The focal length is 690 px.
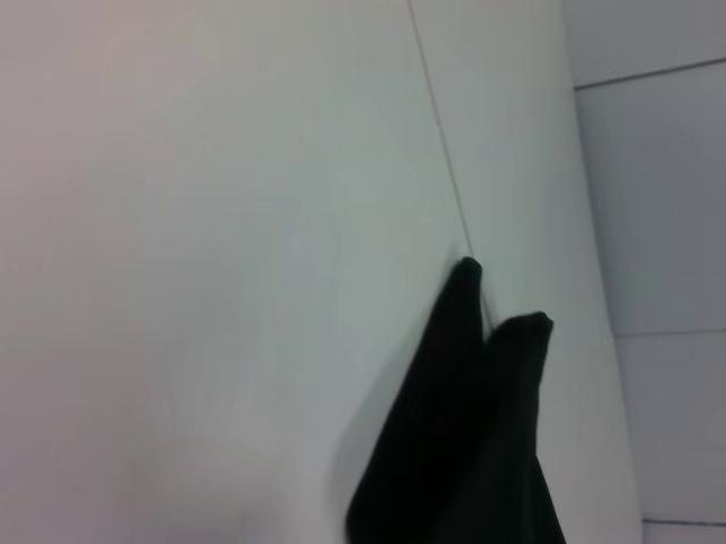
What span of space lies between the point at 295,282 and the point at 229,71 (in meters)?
0.062

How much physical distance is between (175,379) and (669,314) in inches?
39.25

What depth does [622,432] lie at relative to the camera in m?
1.057

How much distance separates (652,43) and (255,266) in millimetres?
816

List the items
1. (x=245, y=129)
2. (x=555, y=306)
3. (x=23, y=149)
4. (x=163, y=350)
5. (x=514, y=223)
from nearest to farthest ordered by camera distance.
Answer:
1. (x=23, y=149)
2. (x=163, y=350)
3. (x=245, y=129)
4. (x=514, y=223)
5. (x=555, y=306)

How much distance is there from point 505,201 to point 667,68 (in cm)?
51.4

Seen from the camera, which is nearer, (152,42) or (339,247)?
(152,42)

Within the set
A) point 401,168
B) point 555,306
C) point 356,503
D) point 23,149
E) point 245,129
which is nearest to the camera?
point 23,149

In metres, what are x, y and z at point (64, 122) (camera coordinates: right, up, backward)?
(-0.055, 0.029, -0.131)

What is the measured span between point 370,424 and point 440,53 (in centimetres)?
21.4

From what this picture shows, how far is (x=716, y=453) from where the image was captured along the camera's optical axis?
111.2 cm

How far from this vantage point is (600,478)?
0.794 m

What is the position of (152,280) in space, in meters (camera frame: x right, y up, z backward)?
(-0.043, -0.001, -0.149)

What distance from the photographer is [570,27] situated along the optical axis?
2.834ft

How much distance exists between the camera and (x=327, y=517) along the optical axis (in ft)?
0.686

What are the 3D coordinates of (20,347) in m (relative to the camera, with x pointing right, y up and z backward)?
(-0.056, -0.012, -0.118)

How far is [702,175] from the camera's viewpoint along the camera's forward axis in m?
0.905

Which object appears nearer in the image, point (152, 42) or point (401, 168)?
point (152, 42)

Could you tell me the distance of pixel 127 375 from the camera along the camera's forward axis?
5.50 inches

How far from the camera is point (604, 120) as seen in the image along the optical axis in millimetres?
907

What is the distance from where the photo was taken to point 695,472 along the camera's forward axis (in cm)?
114.3

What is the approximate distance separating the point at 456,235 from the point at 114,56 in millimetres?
242

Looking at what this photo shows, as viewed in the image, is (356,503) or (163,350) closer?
(163,350)
